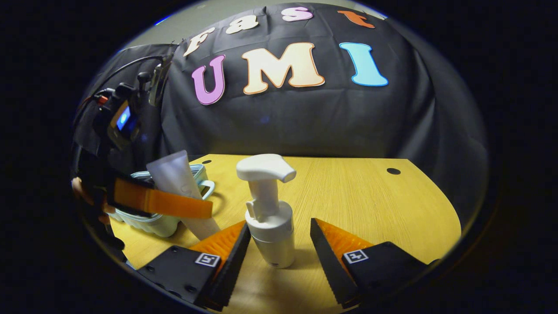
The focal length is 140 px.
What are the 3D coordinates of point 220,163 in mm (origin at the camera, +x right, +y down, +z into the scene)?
(-306, 37, 684)

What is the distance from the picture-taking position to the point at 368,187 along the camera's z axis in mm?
352

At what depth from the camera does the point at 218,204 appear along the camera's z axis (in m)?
0.349

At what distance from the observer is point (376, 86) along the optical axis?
429mm

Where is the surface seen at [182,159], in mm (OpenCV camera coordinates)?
(-103, 2, 124)

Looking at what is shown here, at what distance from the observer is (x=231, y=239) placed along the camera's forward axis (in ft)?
0.319

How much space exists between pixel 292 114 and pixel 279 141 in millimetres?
159

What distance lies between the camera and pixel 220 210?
1.059ft

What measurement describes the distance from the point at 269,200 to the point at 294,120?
56.0 centimetres

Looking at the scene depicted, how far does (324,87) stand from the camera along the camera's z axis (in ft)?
1.687

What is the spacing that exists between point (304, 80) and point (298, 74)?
47mm

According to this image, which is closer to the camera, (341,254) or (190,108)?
(341,254)

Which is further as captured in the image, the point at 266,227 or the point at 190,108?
the point at 190,108

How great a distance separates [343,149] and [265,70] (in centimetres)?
56.5

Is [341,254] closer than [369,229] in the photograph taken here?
Yes

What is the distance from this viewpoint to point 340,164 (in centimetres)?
53.6

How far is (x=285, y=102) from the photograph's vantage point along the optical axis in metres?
0.590

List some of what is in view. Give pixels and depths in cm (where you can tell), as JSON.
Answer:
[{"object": "stand", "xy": [123, 118]}, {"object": "suitcase", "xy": [156, 223]}, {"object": "white pump bottle", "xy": [270, 218], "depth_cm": 10.9}, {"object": "tube", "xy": [173, 174], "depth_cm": 11.6}]
